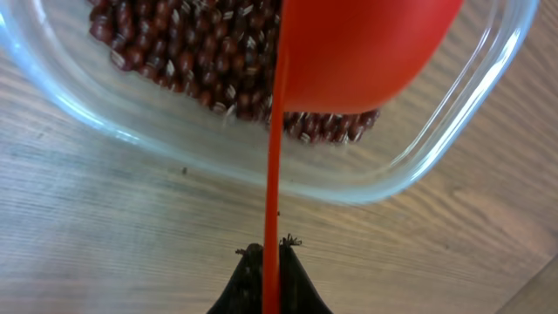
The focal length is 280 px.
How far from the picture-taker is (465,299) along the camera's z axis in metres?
0.35

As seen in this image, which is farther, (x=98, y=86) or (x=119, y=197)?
(x=119, y=197)

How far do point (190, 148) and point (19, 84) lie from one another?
0.09 meters

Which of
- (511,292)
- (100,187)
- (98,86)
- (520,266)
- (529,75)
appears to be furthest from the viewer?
(511,292)

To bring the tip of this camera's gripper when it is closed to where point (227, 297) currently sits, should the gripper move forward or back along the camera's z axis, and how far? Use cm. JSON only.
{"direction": "back", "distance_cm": 3.5}

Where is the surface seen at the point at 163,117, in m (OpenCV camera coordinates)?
(-0.064, -0.022, 0.159)

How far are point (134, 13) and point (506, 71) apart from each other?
0.24 meters

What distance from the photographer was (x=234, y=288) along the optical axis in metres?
0.06

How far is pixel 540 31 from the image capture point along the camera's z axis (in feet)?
0.65

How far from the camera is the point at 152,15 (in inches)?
4.09

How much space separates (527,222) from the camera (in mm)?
309

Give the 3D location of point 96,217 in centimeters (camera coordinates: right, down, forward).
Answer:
(-11.3, 3.9, 17.6)

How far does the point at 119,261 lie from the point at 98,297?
3.8cm

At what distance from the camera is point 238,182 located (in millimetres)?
191

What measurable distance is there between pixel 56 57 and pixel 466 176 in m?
0.30

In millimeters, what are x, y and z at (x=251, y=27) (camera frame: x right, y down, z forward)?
(-10, -53, 116)

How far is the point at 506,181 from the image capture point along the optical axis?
0.27 m

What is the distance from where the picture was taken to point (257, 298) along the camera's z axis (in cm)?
6.0

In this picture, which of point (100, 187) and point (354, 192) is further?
point (354, 192)

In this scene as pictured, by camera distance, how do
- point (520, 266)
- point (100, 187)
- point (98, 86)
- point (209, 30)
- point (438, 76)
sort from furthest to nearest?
point (520, 266)
point (438, 76)
point (100, 187)
point (98, 86)
point (209, 30)

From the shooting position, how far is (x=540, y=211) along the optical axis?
1.001 ft

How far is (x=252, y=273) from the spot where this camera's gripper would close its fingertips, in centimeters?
2.6

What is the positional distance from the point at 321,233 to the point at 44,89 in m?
0.20

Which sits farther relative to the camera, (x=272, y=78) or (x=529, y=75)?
(x=529, y=75)

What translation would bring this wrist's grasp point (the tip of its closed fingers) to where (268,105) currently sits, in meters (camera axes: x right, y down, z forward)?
(-0.003, -0.058, 0.034)

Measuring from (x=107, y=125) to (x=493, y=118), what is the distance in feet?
0.90

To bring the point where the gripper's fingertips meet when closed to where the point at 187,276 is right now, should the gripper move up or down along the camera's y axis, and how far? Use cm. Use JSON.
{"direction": "down", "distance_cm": 5.9}
